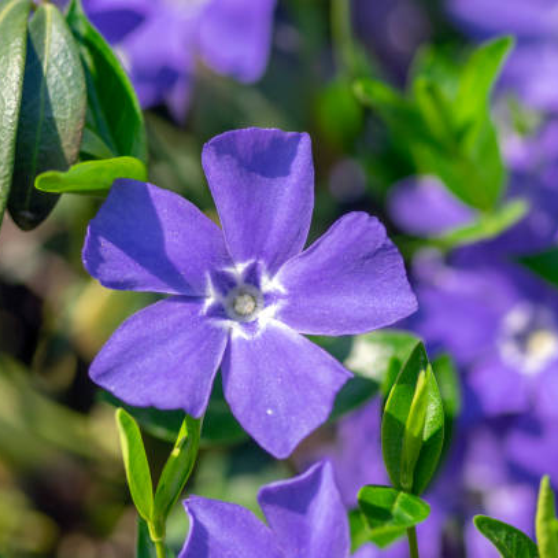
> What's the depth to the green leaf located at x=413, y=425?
about 132mm
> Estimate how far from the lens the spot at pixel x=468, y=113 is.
about 173mm
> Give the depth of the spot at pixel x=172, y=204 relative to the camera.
about 138mm
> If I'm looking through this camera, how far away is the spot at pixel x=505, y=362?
about 184mm
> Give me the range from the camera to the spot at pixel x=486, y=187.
about 174mm
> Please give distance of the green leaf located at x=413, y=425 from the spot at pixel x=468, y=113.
about 54mm
